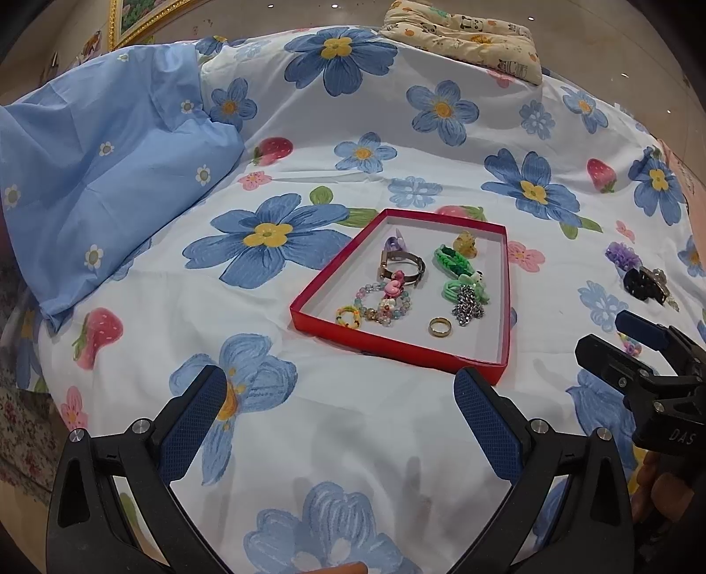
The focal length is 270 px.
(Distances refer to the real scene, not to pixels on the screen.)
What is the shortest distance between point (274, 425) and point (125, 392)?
179mm

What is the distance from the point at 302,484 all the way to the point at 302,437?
3.1 cm

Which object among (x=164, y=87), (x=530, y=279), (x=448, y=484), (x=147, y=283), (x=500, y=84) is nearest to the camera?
(x=448, y=484)

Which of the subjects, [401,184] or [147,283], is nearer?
[147,283]

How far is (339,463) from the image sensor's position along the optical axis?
0.137 meters

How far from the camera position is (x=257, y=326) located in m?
0.258

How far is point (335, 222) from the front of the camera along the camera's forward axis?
1.456 ft

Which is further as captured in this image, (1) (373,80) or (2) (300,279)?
(1) (373,80)

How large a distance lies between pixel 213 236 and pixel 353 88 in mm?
463

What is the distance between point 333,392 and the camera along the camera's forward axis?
17.4 centimetres

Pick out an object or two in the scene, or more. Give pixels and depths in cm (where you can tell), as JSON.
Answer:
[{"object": "gold ring", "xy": [440, 328]}, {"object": "light blue pillow", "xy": [102, 177]}, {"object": "yellow bead ring", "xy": [349, 316]}, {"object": "bed", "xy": [397, 442], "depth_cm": 14.6}, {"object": "green braided band", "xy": [455, 261]}, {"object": "watch", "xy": [404, 267]}]

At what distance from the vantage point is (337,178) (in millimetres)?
560

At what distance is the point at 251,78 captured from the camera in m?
0.537

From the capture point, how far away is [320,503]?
0.374 feet

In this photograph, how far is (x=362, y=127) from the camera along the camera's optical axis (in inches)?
22.49

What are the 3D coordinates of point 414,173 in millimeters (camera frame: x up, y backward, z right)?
(260, -551, 163)

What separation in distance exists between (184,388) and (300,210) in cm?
37.0

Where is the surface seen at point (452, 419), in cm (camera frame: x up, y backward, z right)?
(-8.6, -15.7, 7.5)
